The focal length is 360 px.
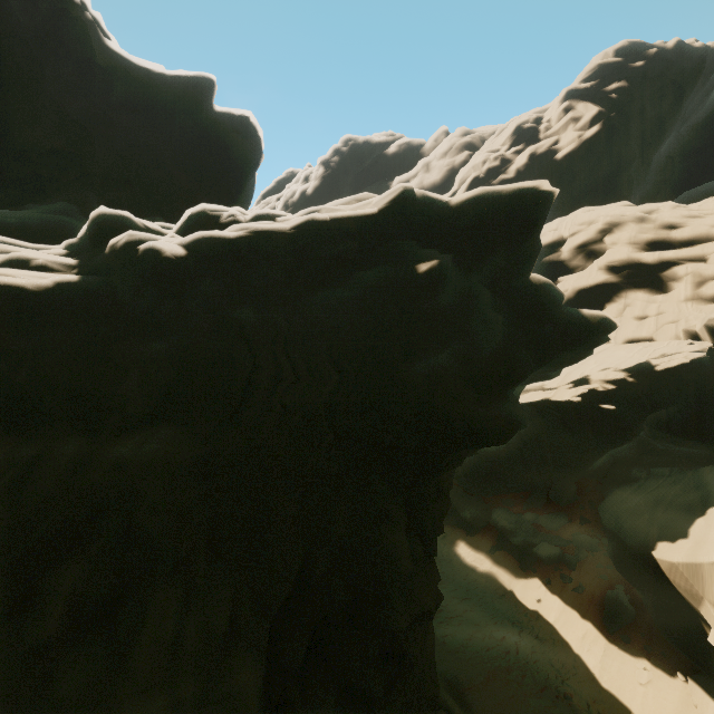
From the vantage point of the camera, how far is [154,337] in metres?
9.26

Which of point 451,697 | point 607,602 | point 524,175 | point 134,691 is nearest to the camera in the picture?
point 134,691

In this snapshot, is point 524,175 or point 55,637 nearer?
point 55,637

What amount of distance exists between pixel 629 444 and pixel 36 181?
1784 inches

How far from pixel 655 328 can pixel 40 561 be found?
99.3 feet

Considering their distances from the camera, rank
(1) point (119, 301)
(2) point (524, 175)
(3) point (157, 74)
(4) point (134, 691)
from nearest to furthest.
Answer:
(4) point (134, 691) → (1) point (119, 301) → (3) point (157, 74) → (2) point (524, 175)

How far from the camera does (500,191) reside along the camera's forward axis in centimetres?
949

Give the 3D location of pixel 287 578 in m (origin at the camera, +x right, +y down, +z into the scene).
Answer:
(-1.53, 4.87, 7.85)

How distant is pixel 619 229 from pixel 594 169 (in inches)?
860

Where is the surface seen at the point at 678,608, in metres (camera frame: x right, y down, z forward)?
(12.65, 9.89, 14.03)

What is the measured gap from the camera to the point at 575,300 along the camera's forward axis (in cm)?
2925

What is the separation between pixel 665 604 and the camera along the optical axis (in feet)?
47.2

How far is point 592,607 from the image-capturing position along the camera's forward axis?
1745 cm

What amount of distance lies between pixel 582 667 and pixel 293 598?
15652 millimetres

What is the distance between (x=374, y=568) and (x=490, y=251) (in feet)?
28.0

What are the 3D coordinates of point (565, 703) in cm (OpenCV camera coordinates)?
(825, 1373, 1415)

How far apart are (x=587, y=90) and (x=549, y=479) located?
51.5 m

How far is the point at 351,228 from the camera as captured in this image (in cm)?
976

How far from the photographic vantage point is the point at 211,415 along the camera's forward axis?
9.73 meters

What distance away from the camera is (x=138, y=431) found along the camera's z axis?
8820mm

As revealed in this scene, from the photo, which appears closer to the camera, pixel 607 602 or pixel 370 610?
pixel 370 610

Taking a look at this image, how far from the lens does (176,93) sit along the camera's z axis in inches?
1276

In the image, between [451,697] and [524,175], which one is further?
[524,175]
